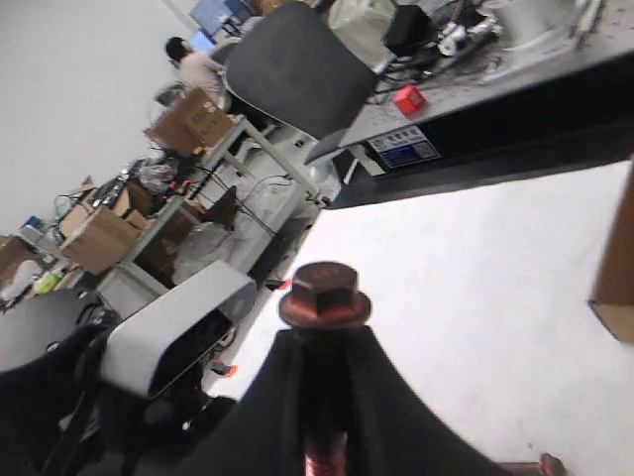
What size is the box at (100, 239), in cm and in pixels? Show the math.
Real span ≈ 29.5 cm
Edge pixels: (82, 266), (116, 216)
Apparent span = √((116 − 82)² + (266 − 216)²) = 60 px
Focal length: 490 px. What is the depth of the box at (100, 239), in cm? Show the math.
Distance from the camera = focal length × real span ÷ apparent span = 490 × 29.5 ÷ 60 = 240.9 cm
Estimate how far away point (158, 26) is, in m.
3.935
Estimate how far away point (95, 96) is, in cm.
374.1
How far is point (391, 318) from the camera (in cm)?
55.9
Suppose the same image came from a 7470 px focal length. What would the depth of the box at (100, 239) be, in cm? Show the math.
Distance from the camera = focal length × real span ÷ apparent span = 7470 × 29.5 ÷ 60 = 3672.8 cm
